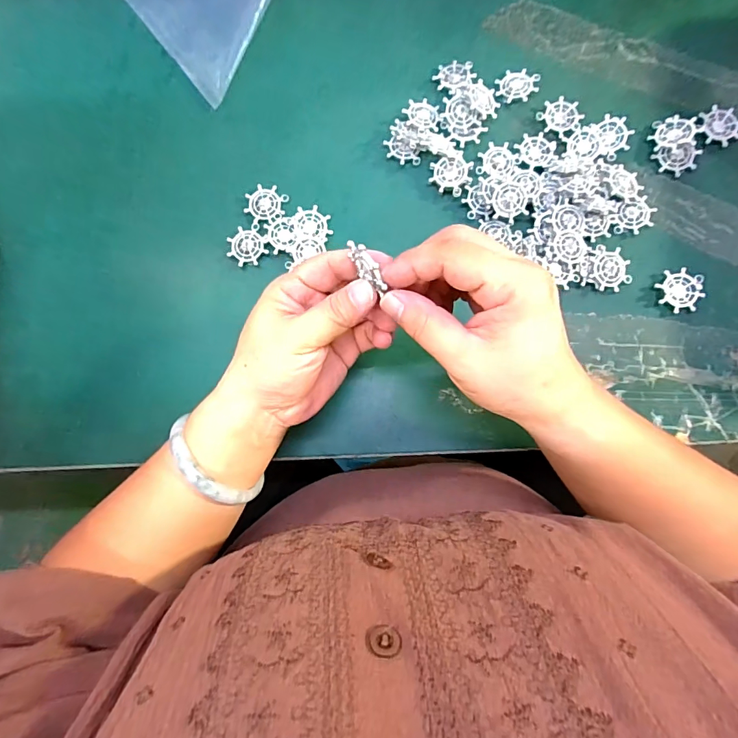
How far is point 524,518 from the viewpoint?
24.1cm

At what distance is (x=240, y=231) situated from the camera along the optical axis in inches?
13.45

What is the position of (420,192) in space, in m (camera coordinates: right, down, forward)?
(0.041, -0.140, 0.343)

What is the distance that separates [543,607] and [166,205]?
14.93 inches

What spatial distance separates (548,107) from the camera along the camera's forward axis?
0.342 m

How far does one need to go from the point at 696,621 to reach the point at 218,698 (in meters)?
0.194

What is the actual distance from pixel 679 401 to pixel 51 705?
39.8cm

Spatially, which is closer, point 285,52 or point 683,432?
point 683,432

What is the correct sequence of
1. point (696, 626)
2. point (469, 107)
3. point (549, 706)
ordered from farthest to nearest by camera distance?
1. point (469, 107)
2. point (696, 626)
3. point (549, 706)

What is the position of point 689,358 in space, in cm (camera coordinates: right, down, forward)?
(23.5, -0.8, 31.6)

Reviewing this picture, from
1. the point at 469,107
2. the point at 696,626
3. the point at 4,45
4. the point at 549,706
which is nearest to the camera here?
the point at 549,706

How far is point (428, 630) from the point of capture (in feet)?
0.580

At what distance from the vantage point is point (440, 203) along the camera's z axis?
339mm

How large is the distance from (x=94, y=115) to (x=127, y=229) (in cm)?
11.4

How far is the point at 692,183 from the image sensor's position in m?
0.331

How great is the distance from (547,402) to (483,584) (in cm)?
9.0

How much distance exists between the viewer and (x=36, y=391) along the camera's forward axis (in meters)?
0.338

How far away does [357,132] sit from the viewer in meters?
0.353

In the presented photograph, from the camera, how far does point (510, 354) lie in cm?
20.2

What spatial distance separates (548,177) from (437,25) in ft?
0.554

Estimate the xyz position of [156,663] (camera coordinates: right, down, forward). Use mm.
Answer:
(-87, 120, 176)

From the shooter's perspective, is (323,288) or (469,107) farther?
(469,107)

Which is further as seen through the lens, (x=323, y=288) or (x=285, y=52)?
(x=285, y=52)
